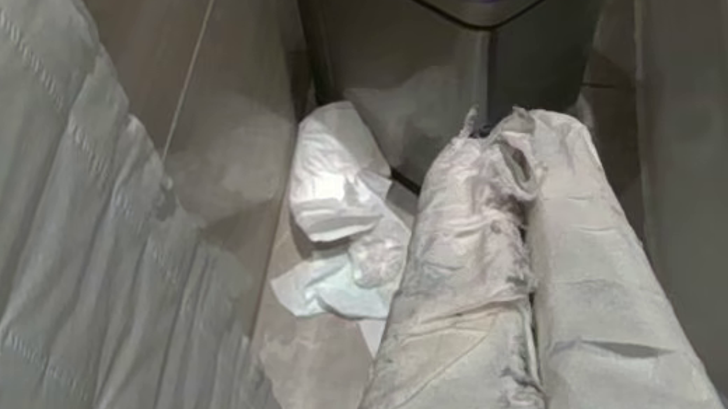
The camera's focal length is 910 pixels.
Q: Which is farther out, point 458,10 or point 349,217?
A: point 349,217
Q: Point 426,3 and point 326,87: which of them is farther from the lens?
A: point 326,87
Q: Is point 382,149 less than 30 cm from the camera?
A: No
